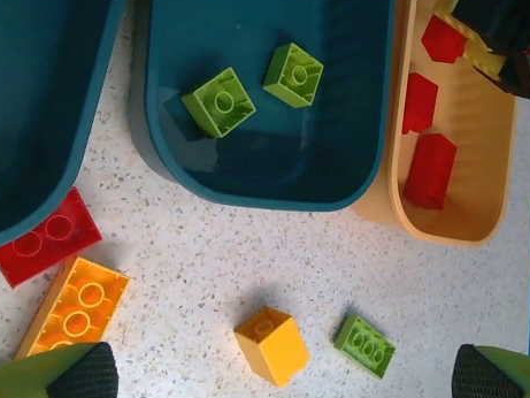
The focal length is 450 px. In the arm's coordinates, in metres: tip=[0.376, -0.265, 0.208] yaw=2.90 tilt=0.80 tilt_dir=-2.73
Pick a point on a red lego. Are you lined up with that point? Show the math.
Red lego: at (69, 231)
Spot straight below the gripper: (72, 264)
Offset right in the image ≈ -0.002 m
Offset up in the image ≈ 0.016 m
Image right, in the arm's axes = (cos(yaw), sin(yaw)) = (cos(2.90), sin(2.90)) = (-0.971, 0.239)
Image up, in the arm's axes = (-sin(yaw), cos(yaw)) = (-0.239, -0.971)
Move = offset right × image right + offset up × image up = -0.002 × (-0.971, 0.239) + 0.016 × (-0.239, -0.971) = (-0.002, -0.016) m
Goal = tip + move = (0.376, -0.265) + (-0.002, -0.016) = (0.374, -0.281) m
Distance to move = √((-0.002)² + (-0.016)²) = 0.016 m
Lined up (within 0.02 m)? 0.016 < 0.02, so yes
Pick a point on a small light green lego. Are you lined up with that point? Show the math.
Small light green lego: at (294, 71)
Spot straight below the gripper: (72, 264)
Offset right in the image ≈ 0.146 m
Offset up in the image ≈ 0.122 m
Image right, in the arm's axes = (cos(yaw), sin(yaw)) = (cos(2.90), sin(2.90)) = (-0.971, 0.239)
Image up, in the arm's axes = (-sin(yaw), cos(yaw)) = (-0.239, -0.971)
Move = offset right × image right + offset up × image up = 0.146 × (-0.971, 0.239) + 0.122 × (-0.239, -0.971) = (-0.171, -0.084) m
Goal = tip + move = (0.376, -0.265) + (-0.171, -0.084) = (0.205, -0.349) m
Distance to move = √((-0.171)² + (-0.084)²) = 0.191 m
Lined up (within 0.02 m)? 0.191 ≥ 0.02, so no
